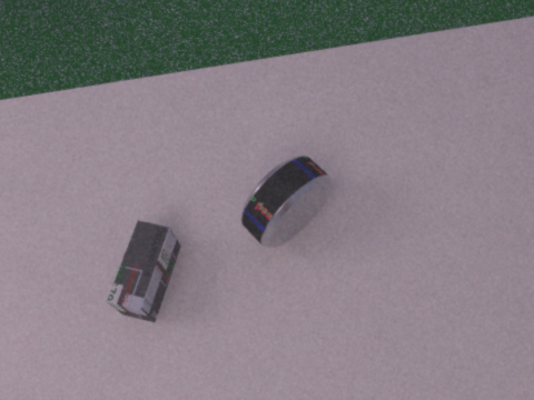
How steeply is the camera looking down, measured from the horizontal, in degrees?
Approx. 65 deg.
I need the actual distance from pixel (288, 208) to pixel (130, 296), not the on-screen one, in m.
Approx. 0.15 m.
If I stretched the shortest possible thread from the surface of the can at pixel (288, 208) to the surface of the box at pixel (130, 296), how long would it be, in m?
Approx. 0.06 m.
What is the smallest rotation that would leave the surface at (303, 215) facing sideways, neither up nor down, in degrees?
Approx. 0 deg.
